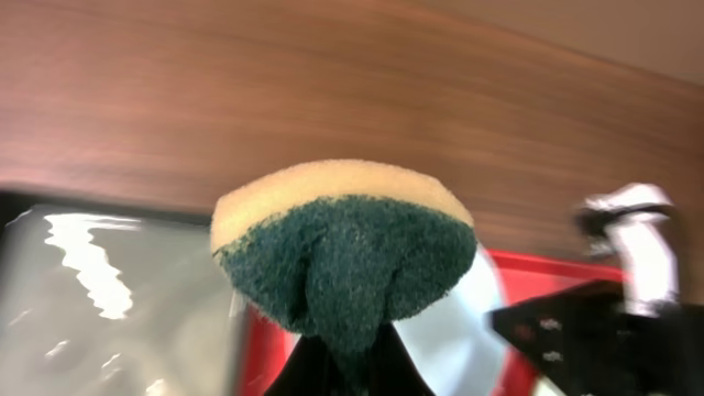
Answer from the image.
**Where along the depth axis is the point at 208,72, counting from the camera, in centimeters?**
It's 32.5 centimeters away.

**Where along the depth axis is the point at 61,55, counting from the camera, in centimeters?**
It's 29.6 centimeters away.

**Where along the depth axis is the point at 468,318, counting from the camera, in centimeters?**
It's 31.7 centimeters away.

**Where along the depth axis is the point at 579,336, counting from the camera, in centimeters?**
It's 21.6 centimeters away.

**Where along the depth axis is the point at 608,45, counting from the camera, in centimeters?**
It's 45.1 centimeters away.

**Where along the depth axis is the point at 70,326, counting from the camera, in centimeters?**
It's 25.1 centimeters away.

